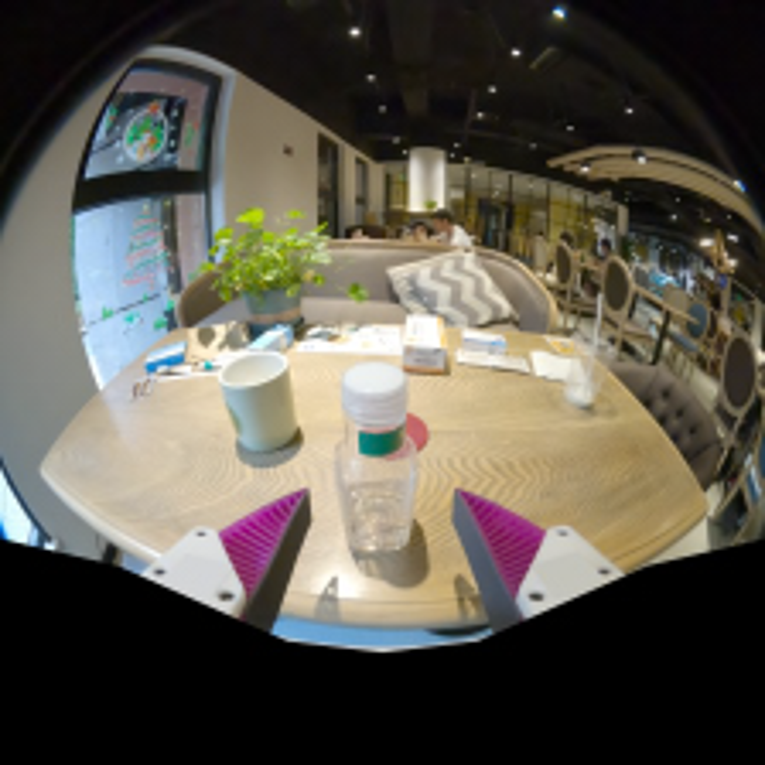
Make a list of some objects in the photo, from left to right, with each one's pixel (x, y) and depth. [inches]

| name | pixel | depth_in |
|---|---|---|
| white ceramic cup | [257, 391] | 11.5 |
| green potted plant | [268, 268] | 20.9 |
| beige sofa | [367, 261] | 59.6 |
| clear plastic bottle | [377, 459] | 7.3 |
| red round coaster | [414, 425] | 15.2 |
| white tissue box | [425, 350] | 19.2 |
| white cylindrical lamp | [428, 165] | 165.9 |
| chevron patterned pillow | [455, 288] | 50.2 |

